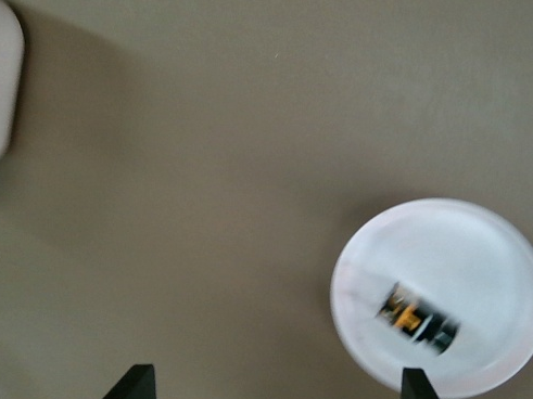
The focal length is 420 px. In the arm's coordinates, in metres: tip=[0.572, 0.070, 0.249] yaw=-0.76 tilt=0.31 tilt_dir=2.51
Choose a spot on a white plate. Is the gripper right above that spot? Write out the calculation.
White plate: pixel (451, 251)
Spot straight below the gripper: (374, 249)
Offset right in the picture ~ 0.068 m
Offset up in the picture ~ 0.001 m
Picture right, in the arm's axes = (cos(yaw), sin(yaw)) = (cos(-0.76), sin(-0.76)) = (0.725, -0.689)
Picture up, in the arm's axes = (-sin(yaw), cos(yaw)) = (0.689, 0.725)
Move = offset right * picture right + offset up * picture up = 0.068 * (0.725, -0.689) + 0.001 * (0.689, 0.725) = (0.050, -0.046) m
Goal = tip + move = (0.572, 0.070) + (0.050, -0.046) = (0.622, 0.024) m
Length of the move = sqrt(0.050**2 + (-0.046)**2) = 0.068 m
Lined up (within 0.02 m)? 0.068 >= 0.02, so no
